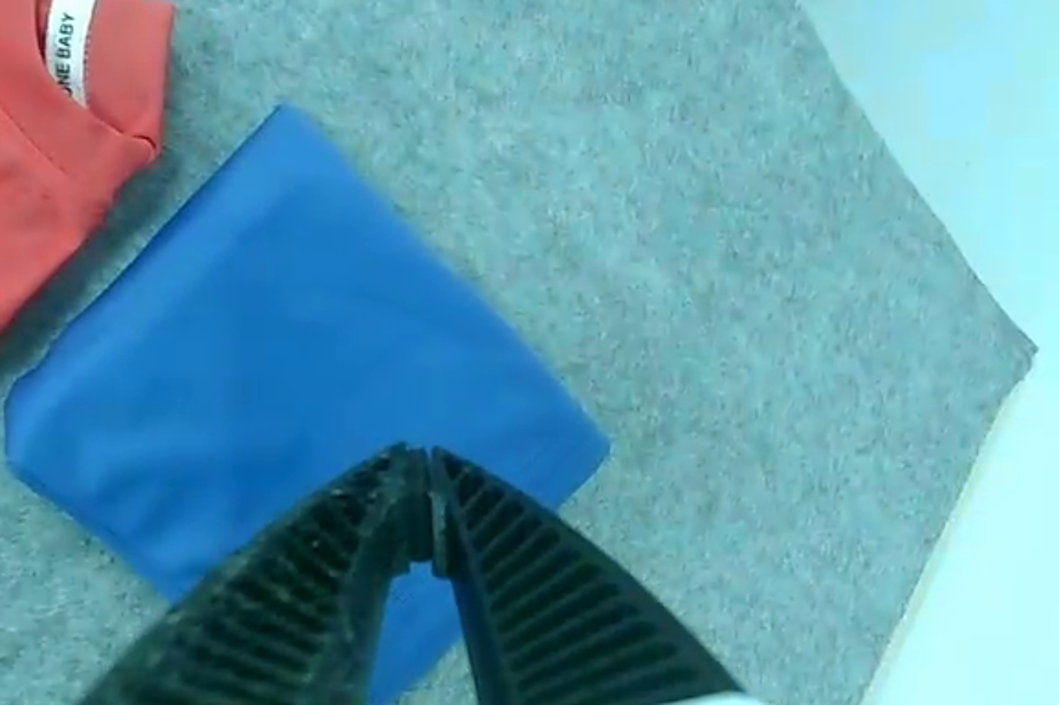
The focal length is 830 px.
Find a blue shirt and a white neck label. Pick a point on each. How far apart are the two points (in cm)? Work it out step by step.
Blue shirt: at (288, 374), depth ~ 26.8 cm
White neck label: at (72, 28), depth ~ 23.2 cm
Difference across the image ~ 11.0 cm
Depth difference = 26.8 - 23.2 = 3.6 cm
Distance = sqrt(difference across the image**2 + depth difference**2) = sqrt(11.0**2 + 3.6**2) = 11.6 cm
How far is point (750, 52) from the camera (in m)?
0.383
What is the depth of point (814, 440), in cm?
42.4
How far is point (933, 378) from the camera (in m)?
0.463
